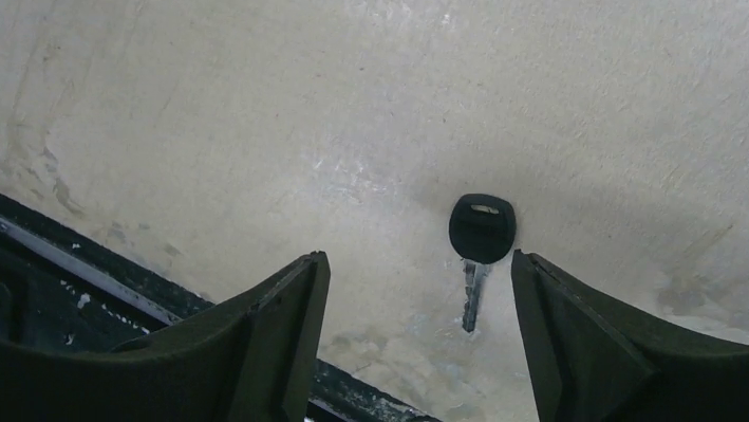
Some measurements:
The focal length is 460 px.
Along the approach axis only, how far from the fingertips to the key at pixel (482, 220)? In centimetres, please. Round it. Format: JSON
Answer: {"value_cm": 3}
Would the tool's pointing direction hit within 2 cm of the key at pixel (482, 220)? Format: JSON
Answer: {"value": false}
